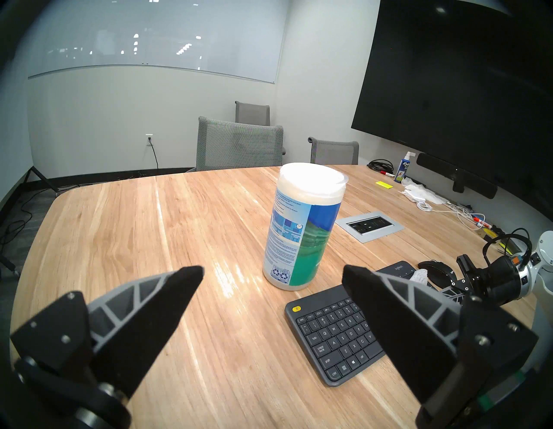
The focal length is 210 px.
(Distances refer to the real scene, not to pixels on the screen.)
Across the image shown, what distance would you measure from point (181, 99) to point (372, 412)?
8.676ft

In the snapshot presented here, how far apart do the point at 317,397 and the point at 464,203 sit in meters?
1.369

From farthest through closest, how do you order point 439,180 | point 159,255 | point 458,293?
point 439,180 > point 159,255 > point 458,293

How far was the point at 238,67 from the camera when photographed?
2201 mm

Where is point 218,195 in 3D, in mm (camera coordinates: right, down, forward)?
(-180, -58, 670)

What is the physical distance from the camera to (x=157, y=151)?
224.9 centimetres

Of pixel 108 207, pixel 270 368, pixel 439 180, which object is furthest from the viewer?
pixel 439 180

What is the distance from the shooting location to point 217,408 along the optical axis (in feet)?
0.680

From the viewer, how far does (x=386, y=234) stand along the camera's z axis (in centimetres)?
63.0

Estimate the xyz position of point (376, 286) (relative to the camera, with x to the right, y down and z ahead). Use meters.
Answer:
(0.042, 0.030, 0.083)

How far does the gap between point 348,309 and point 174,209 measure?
485 mm

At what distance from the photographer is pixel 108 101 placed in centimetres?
175.5

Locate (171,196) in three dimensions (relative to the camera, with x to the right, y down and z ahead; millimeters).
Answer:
(-314, -53, 618)

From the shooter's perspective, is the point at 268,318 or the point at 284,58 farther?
the point at 284,58

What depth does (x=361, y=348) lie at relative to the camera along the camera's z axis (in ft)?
0.946

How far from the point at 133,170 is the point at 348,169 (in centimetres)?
226.4

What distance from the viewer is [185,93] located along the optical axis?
208.9 centimetres

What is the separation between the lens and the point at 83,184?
1970 millimetres

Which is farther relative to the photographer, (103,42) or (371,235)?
(103,42)

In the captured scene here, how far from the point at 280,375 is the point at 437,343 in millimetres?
271

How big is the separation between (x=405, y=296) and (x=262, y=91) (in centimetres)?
284.2

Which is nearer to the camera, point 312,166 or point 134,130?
point 312,166

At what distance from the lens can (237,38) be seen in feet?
6.667
